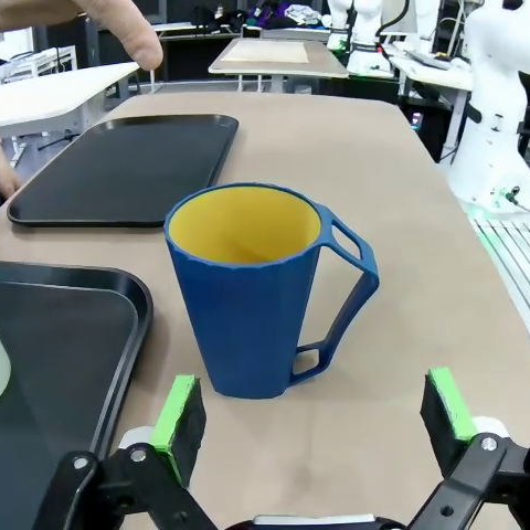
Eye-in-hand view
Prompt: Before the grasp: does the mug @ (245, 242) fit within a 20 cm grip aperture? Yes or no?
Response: yes

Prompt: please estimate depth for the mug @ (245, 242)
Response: 239 mm

